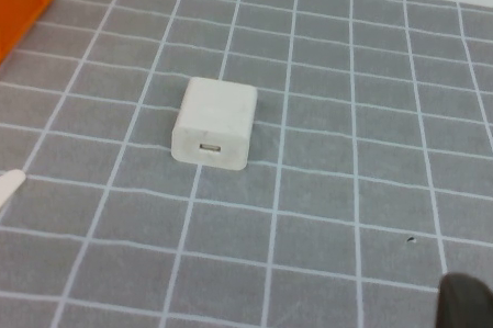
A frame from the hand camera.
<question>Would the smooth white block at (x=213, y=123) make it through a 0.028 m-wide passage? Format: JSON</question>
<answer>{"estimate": false}</answer>
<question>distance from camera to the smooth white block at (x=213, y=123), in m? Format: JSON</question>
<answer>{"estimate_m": 0.391}</answer>
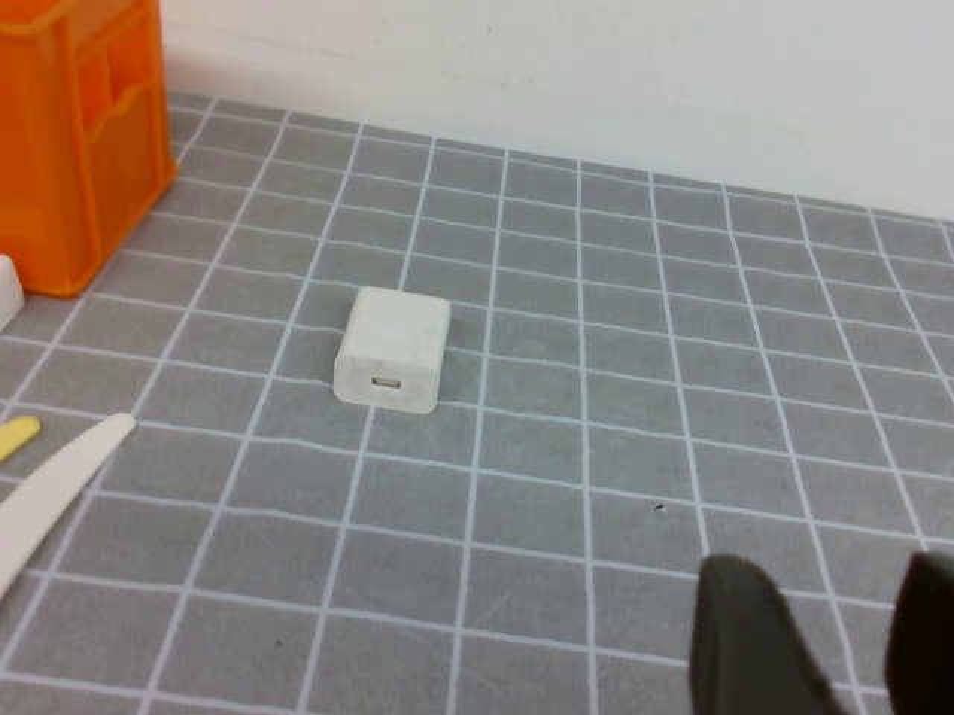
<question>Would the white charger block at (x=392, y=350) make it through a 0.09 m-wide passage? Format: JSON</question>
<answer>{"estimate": true}</answer>
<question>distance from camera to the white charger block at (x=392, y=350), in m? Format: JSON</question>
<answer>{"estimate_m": 0.390}</answer>
